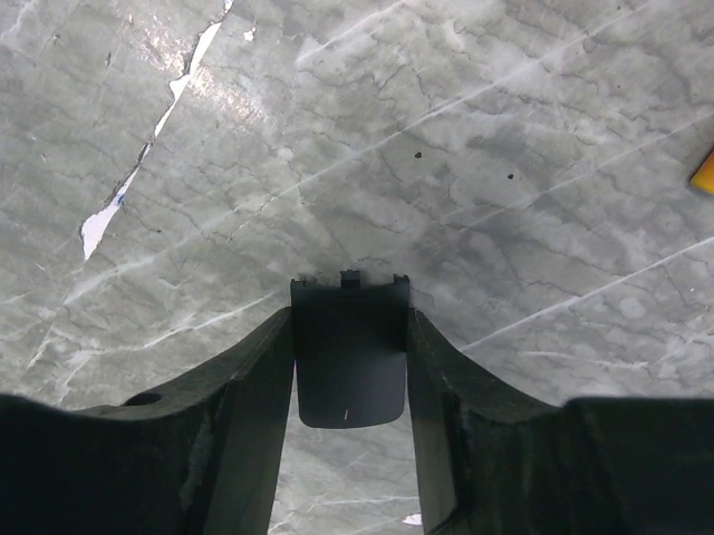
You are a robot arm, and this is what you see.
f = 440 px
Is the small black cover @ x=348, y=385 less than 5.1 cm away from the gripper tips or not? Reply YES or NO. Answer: YES
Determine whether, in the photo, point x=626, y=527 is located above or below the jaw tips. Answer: below
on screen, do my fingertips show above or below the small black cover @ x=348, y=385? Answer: above
